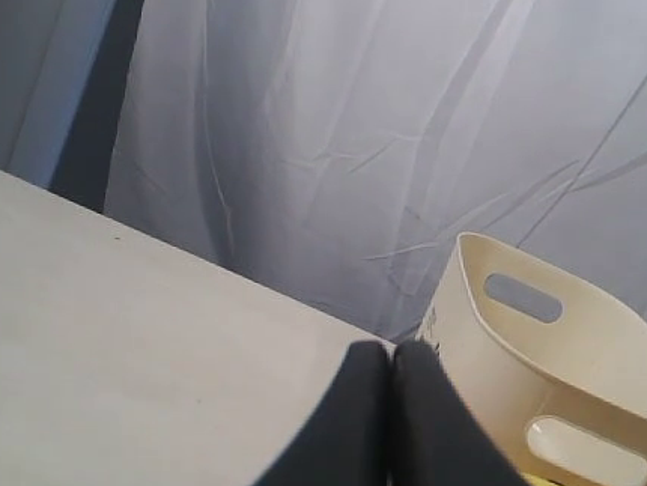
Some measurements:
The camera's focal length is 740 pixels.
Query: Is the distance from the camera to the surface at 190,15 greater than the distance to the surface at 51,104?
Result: no
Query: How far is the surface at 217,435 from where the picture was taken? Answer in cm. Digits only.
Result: 49.3
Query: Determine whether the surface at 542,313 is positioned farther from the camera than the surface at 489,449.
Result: yes
